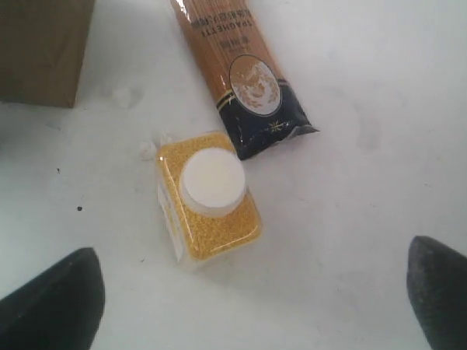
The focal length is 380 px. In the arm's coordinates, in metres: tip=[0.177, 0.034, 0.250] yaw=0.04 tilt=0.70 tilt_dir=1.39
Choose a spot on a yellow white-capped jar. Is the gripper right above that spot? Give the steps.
Yellow white-capped jar: pixel (208, 204)
Spot straight below the gripper: (191, 290)
Error right in the image ≈ -0.005 m (measured parallel to the ground, though from here the point appears right of the landing spot)
Error up in the image ≈ 0.045 m
Image right, in the arm's axes = (cos(yaw), sin(yaw)) = (cos(0.04), sin(0.04)) = (0.999, 0.040)
Image up, in the arm's axes = (-sin(yaw), cos(yaw)) = (-0.040, 0.999)
Move = error right × image right + error up × image up = -0.005 × (0.999, 0.040) + 0.045 × (-0.040, 0.999) = (-0.007, 0.045) m
Target = tip + move = (0.177, 0.034) + (-0.007, 0.045) = (0.170, 0.079) m
Length of the move = √((-0.007)² + 0.045²) = 0.046 m
Lined up (within 0.02 m)? 0.046 ≥ 0.02, so no
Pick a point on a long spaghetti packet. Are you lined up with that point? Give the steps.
Long spaghetti packet: pixel (233, 71)
Spot straight below the gripper: (191, 290)
Error right in the image ≈ 0.028 m
Error up in the image ≈ 0.222 m
Image right, in the arm's axes = (cos(yaw), sin(yaw)) = (cos(0.04), sin(0.04)) = (0.999, 0.040)
Image up, in the arm's axes = (-sin(yaw), cos(yaw)) = (-0.040, 0.999)
Move = error right × image right + error up × image up = 0.028 × (0.999, 0.040) + 0.222 × (-0.040, 0.999) = (0.019, 0.223) m
Target = tip + move = (0.177, 0.034) + (0.019, 0.223) = (0.196, 0.257) m
Length of the move = √(0.019² + 0.223²) = 0.224 m
Lined up (within 0.02 m)? 0.224 ≥ 0.02, so no
